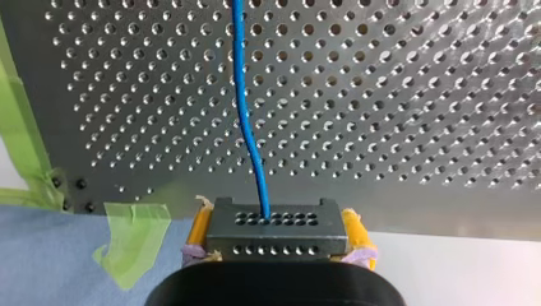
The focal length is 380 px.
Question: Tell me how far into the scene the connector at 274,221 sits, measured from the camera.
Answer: 115 millimeters from the camera.

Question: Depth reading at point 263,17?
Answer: 284 millimeters, roughly.

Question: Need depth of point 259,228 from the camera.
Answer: Estimated at 112 millimeters.

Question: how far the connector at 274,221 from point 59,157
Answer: Just about 338 millimeters.

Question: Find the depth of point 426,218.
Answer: That's 357 millimeters.

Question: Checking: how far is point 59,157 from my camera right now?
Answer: 379 millimeters from the camera.

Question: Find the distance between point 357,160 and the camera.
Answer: About 335 millimeters.

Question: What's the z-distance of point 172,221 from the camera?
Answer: I'd say 401 millimeters.

